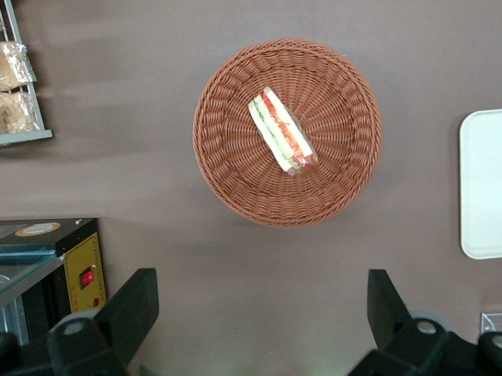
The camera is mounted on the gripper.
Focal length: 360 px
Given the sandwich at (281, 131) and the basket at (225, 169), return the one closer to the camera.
That would be the sandwich.

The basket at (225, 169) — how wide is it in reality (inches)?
Looks like 11.6 inches.

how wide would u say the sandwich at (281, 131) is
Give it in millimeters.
Around 49 millimeters, I'd say.

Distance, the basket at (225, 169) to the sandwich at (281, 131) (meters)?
Estimated: 0.142 meters.

